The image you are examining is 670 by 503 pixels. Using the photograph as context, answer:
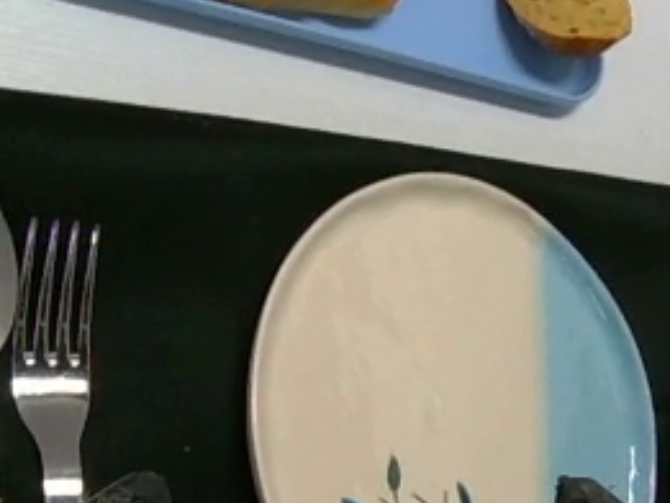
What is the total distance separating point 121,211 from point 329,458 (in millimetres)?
113

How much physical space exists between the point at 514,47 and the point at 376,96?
9.7 cm

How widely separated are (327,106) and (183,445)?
16.4 cm

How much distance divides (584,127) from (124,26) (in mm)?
246

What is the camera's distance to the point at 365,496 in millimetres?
365

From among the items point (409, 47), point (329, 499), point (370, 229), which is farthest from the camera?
point (409, 47)

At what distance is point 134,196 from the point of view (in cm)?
35.2

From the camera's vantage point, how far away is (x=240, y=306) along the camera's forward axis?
0.363m

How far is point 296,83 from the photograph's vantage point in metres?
0.424

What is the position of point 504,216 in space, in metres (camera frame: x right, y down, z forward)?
(0.074, -0.014, 0.443)

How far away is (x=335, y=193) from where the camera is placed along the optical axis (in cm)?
40.3

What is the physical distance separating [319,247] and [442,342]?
0.219 ft

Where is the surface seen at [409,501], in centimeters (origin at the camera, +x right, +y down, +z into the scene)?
(2.8, 9.6, 37.6)

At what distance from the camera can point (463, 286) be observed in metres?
0.422

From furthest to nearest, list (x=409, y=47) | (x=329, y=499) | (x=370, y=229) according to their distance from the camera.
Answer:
(x=409, y=47) → (x=370, y=229) → (x=329, y=499)

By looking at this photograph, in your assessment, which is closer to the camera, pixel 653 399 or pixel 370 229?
pixel 370 229

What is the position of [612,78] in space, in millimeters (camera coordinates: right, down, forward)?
(150, -92, 550)

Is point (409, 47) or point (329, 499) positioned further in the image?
point (409, 47)

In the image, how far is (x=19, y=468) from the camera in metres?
0.302

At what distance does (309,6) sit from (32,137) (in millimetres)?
138

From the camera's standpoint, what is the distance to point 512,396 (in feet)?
1.376

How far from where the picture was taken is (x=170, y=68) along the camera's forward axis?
393mm
